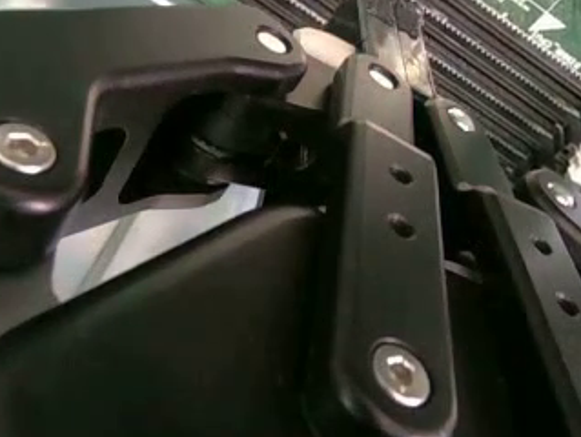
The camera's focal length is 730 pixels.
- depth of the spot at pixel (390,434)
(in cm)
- The camera is 7 centimetres from the spot at pixel (390,434).
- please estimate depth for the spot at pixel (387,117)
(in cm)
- Looks like 12 centimetres.
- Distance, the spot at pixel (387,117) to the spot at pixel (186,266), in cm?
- Approximately 5 centimetres.
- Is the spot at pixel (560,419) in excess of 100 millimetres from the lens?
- no
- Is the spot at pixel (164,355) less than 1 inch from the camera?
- no
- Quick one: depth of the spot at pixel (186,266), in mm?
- It's about 80 millimetres away.
